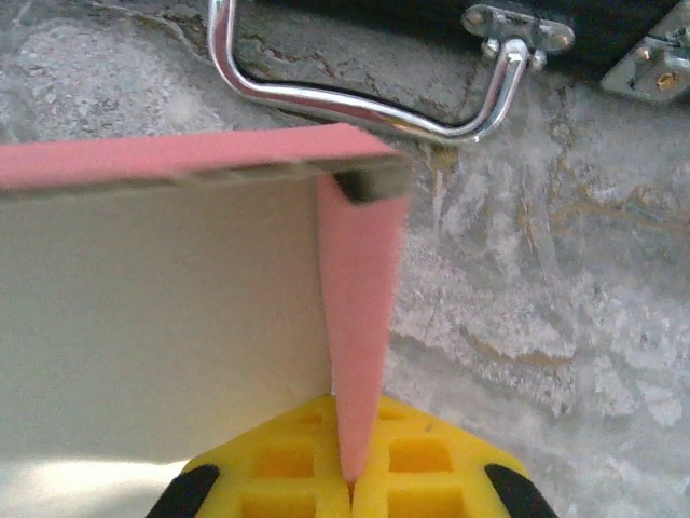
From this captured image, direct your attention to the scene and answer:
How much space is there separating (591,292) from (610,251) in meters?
0.018

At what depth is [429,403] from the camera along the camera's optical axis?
5.39 inches

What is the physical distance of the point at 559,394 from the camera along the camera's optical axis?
0.458 feet

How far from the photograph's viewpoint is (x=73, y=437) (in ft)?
0.422

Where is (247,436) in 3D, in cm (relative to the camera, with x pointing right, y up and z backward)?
(-1.7, -3.1, -7.3)

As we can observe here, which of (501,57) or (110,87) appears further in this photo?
(110,87)

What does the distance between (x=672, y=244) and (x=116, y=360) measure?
18.9cm

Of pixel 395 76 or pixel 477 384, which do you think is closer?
pixel 477 384

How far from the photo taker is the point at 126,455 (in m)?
0.132

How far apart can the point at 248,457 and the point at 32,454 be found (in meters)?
0.109

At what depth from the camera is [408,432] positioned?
7.4cm

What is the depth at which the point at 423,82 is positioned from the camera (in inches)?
6.36

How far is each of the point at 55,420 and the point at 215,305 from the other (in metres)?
0.070

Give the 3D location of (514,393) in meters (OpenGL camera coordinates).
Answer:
(0.056, -0.044, -0.139)

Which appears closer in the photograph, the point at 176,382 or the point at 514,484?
the point at 514,484

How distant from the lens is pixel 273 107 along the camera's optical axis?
155mm

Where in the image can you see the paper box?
(162, 302)

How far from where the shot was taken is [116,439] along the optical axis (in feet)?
0.422
